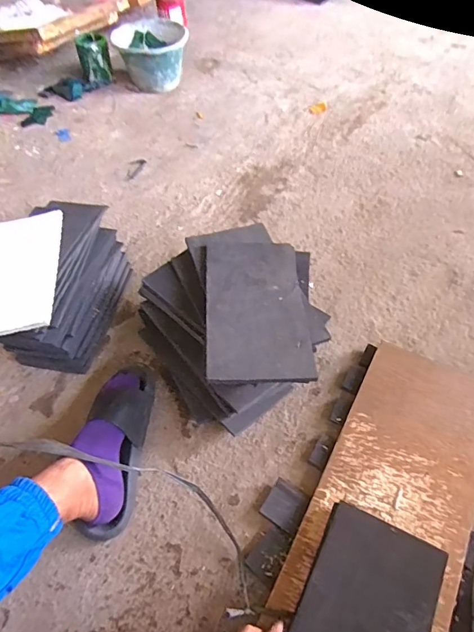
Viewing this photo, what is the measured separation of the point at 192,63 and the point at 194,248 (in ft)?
3.55

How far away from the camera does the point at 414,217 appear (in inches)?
41.36

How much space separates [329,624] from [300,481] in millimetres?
196

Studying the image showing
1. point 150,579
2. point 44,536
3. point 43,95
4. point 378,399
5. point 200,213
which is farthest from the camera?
point 43,95

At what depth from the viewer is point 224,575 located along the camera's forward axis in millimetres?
622

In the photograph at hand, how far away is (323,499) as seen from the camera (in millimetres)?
664

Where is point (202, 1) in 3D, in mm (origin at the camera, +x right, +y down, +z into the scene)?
(-142, -1308, 1766)

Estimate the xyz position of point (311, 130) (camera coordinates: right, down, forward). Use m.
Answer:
(0.225, -0.563, 1.288)

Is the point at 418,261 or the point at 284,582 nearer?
the point at 284,582

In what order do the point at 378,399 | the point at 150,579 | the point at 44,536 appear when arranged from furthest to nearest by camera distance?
the point at 378,399 → the point at 150,579 → the point at 44,536

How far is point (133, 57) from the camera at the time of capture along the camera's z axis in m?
1.34

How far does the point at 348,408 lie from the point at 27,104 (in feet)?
4.49

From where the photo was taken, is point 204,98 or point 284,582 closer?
point 284,582

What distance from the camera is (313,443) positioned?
2.417 feet

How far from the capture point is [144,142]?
1.26 metres

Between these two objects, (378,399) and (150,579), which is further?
(378,399)

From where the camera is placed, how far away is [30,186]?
1136 mm

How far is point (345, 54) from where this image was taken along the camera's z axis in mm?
1528

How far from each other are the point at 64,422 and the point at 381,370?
1.960 ft

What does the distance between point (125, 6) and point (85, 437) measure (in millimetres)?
1377

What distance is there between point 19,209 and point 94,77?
640 millimetres

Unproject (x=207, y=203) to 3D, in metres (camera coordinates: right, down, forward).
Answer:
(-0.078, -0.296, 1.114)

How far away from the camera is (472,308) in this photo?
88.0 cm
